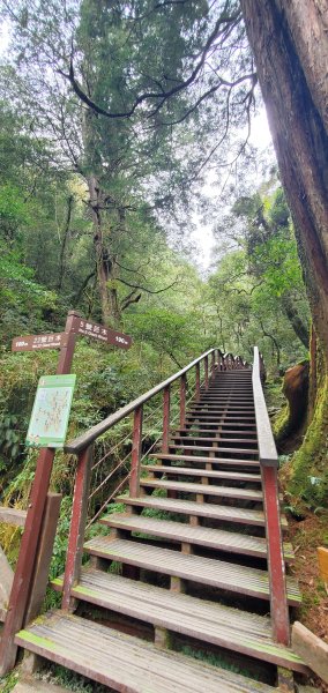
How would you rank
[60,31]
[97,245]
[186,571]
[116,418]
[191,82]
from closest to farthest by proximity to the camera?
[186,571] → [116,418] → [191,82] → [60,31] → [97,245]

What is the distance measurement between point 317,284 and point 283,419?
2378mm

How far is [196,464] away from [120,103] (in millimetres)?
5844

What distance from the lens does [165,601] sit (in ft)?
6.57

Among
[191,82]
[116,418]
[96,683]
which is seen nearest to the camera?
[96,683]

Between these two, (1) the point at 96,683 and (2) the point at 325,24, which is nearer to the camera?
(1) the point at 96,683

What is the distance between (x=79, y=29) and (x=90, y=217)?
23.0 feet

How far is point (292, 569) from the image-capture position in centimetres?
221

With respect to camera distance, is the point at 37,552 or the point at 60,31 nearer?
the point at 37,552

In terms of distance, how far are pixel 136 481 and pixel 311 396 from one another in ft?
7.92

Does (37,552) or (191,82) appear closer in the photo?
(37,552)

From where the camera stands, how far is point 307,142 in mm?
2705

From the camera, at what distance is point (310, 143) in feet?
8.84

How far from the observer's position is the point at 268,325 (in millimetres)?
14000

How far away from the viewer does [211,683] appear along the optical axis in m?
1.56

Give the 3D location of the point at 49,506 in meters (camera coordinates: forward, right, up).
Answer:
(2.22, -0.83, -1.15)

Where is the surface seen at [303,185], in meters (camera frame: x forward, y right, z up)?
(2.81, 1.27, 1.47)

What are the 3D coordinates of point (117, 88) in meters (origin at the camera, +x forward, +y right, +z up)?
(5.04, -0.76, 4.22)

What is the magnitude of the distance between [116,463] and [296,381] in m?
2.82

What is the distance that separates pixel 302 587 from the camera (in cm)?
206

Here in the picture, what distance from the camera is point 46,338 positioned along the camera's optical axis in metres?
2.57

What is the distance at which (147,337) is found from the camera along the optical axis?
7.73 metres

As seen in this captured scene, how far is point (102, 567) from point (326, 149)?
3854 millimetres
